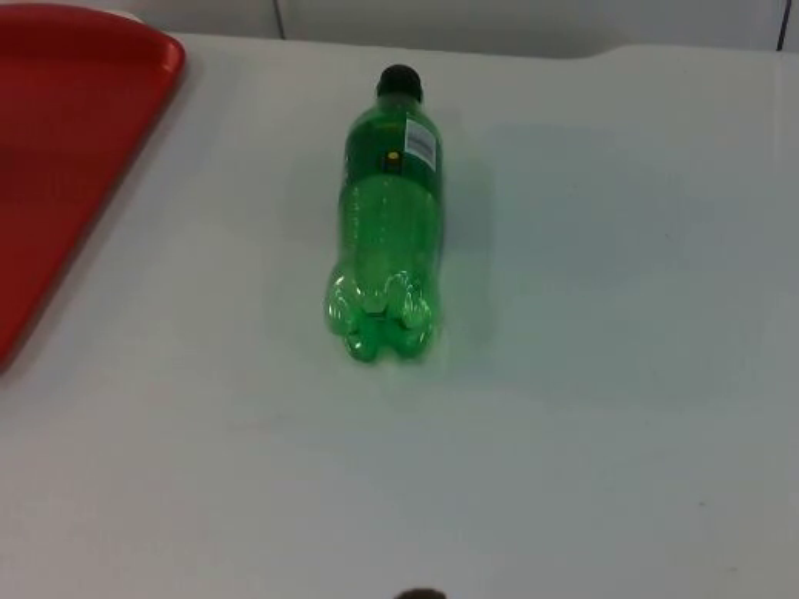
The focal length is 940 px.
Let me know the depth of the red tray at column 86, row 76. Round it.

It's roughly 71 cm from the lens.

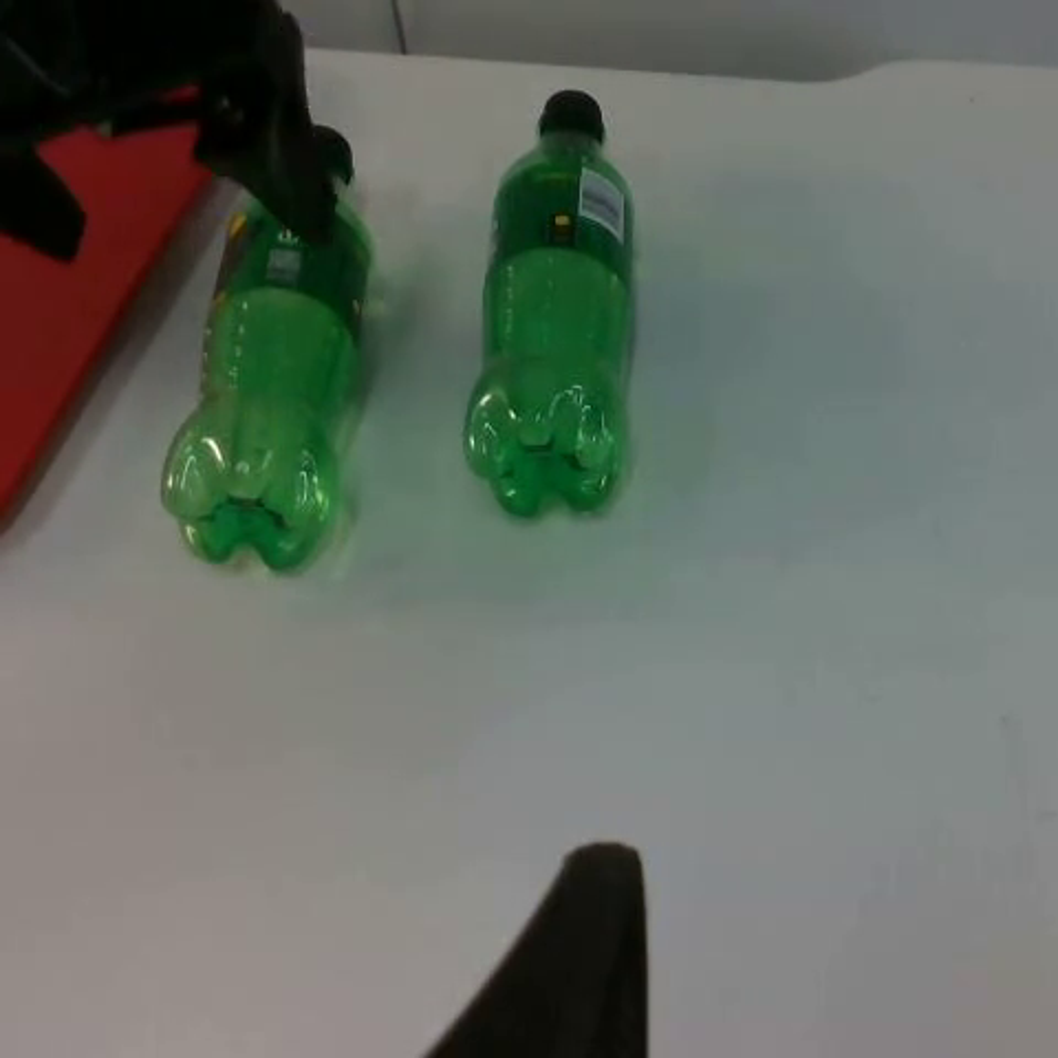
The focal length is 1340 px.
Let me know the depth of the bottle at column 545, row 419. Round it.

It's roughly 49 cm from the lens.

